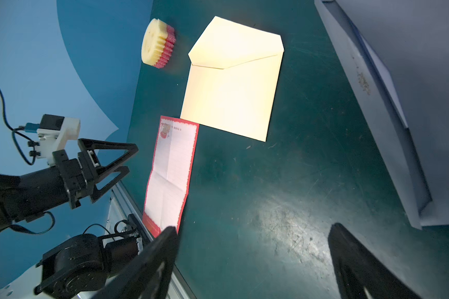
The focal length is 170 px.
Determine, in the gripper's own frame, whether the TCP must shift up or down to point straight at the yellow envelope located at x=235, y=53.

Move up.

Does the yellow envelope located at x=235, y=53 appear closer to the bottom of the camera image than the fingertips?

No.

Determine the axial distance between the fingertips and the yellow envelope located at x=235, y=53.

Estimated 0.226 m.

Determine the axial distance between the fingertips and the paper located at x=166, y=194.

Estimated 0.215 m.

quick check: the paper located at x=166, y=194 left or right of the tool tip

Left, as far as I can tell.

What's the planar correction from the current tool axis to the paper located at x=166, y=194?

Shift 0.172 m to the left and 0.174 m down.

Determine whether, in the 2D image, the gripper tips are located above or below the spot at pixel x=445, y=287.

In the 2D image, the gripper tips are above the spot at pixel x=445, y=287.

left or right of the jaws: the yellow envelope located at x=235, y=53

The answer is left.

